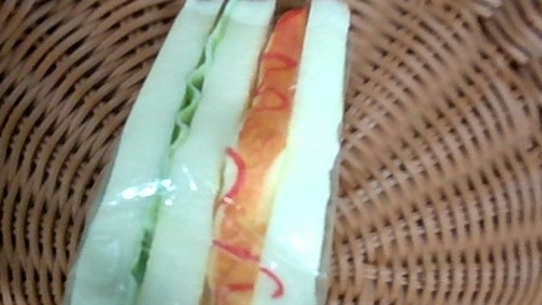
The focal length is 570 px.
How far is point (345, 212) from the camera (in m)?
0.193
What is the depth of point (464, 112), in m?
0.183
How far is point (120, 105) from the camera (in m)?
0.194
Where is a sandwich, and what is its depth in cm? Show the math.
Location: (195, 285)
Endpoints: (79, 250), (323, 275)
Size in the image = sqrt((323 - 79)^2 + (275 - 250)^2) = 245 px
Physical size: about 5.5 cm
Depth = focal length * physical size / size in the image = 570 * 5.5 / 245 = 12.8 cm
